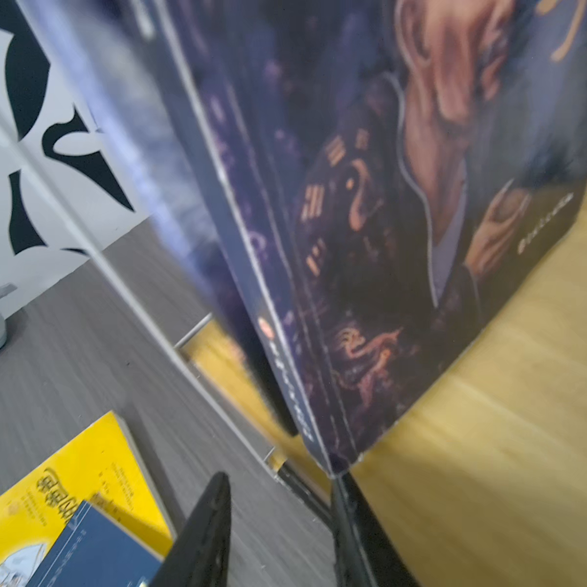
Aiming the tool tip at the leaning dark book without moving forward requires 2.9 centimeters to the right and 5.9 centimeters up.
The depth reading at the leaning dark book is 8.2 centimeters.
